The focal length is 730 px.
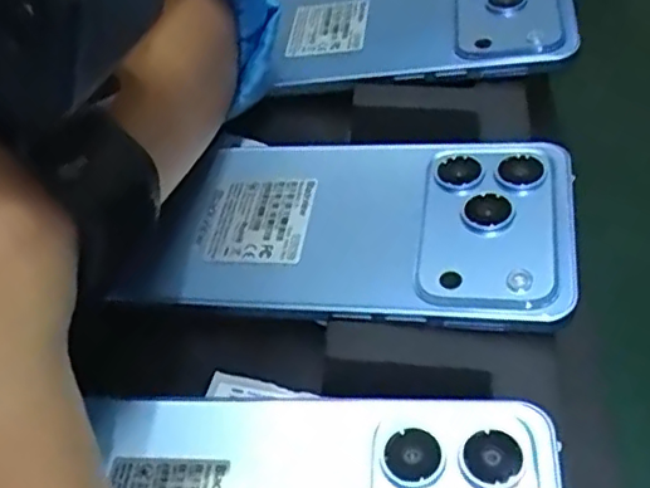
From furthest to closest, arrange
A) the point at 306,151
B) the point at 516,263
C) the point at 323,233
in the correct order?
1. the point at 306,151
2. the point at 323,233
3. the point at 516,263

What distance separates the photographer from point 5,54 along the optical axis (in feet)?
0.460

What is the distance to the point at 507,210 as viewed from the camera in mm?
238

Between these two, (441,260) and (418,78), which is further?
(418,78)

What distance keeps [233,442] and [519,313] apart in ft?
0.299

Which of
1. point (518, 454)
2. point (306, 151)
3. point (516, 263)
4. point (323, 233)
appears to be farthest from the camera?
point (306, 151)

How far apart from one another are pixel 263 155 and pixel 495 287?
107mm

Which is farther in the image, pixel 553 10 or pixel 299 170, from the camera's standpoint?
pixel 553 10

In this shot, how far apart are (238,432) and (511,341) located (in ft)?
0.281

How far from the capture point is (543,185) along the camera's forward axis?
0.800 feet

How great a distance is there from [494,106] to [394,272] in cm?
9.8

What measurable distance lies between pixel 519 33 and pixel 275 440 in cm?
19.6

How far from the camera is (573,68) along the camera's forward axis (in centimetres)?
49.2

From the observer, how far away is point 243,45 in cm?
29.3

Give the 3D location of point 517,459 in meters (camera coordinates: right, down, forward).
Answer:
(0.049, 0.055, 0.186)

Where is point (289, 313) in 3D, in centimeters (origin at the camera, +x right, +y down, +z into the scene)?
(-1.1, 2.3, 23.6)

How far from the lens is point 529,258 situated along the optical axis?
22.7 cm

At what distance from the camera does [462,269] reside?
22.7 cm

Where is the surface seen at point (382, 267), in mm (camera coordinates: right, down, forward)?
(19, 7, 234)

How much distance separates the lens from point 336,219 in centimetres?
25.1

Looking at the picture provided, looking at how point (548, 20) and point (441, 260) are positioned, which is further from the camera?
point (548, 20)

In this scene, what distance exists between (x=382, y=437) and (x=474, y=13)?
0.663 ft

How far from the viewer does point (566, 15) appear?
303mm
